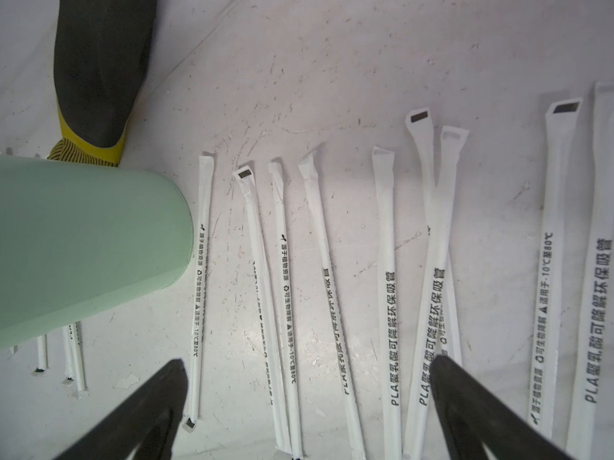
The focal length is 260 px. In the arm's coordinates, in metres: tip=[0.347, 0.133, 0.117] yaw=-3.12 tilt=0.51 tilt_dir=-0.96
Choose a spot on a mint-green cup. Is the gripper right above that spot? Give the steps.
Mint-green cup: pixel (66, 238)
Where the gripper would land: (347, 292)
Gap right in the picture ≈ -0.137 m
Gap up in the picture ≈ 0.041 m
Picture right, in the arm's axes = (cos(yaw), sin(yaw)) = (cos(-3.12), sin(-3.12)) = (-1.000, -0.022)
Picture up, in the arm's axes = (-sin(yaw), cos(yaw)) = (0.022, -1.000)
Move = gap right · picture right + gap up · picture up = -0.137 · (-1.000, -0.022) + 0.041 · (0.022, -1.000) = (0.138, -0.038) m
Goal = tip + move = (0.347, 0.133) + (0.138, -0.038) = (0.485, 0.095) m
Distance to move = √(0.138² + (-0.038)²) = 0.143 m
Lined up (within 0.02 m)? 0.143 ≥ 0.02, so no
